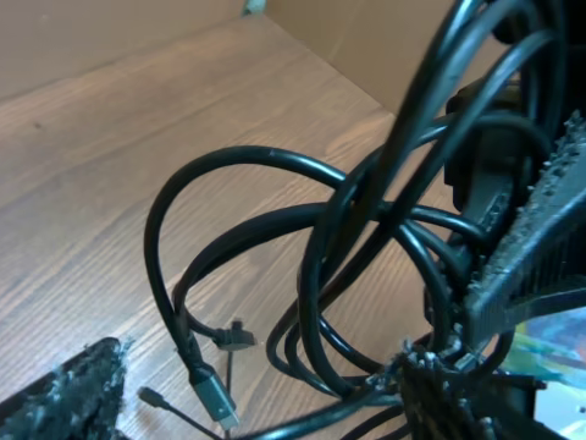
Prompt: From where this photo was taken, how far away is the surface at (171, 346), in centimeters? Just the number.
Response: 46.2

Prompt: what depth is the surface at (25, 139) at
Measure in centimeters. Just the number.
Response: 53.6

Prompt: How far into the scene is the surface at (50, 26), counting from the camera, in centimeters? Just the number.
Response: 54.4

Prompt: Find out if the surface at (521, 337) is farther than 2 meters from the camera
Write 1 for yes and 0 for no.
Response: 0

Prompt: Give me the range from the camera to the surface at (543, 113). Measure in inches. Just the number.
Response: 4.9

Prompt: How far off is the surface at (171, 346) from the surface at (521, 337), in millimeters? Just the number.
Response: 979

